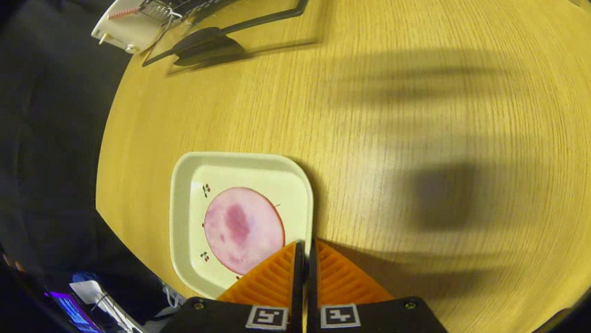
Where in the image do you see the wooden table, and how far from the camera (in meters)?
(452, 104), 0.114 meters

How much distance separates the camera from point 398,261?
12.1cm

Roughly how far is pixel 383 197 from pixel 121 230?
45.7 centimetres

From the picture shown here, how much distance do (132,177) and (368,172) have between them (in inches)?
14.11

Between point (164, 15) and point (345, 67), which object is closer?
point (345, 67)

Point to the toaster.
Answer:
(127, 23)

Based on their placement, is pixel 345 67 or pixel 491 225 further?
pixel 345 67

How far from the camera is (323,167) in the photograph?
0.499 feet

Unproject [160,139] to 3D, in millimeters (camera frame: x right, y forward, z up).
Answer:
(-182, 264, 38)

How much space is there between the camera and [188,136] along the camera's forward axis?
0.23 metres

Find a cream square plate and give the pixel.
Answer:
(190,211)

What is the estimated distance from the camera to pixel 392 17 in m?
0.14

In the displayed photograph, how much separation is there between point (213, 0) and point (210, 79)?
125 millimetres

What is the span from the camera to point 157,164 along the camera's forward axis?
260mm

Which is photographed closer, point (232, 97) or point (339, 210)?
point (339, 210)

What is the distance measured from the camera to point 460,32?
4.31 inches

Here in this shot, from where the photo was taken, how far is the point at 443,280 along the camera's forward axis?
0.342ft

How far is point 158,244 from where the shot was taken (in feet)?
0.82

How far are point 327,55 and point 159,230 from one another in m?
0.30

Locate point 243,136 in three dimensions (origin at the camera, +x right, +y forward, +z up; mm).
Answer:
(-45, 190, 28)
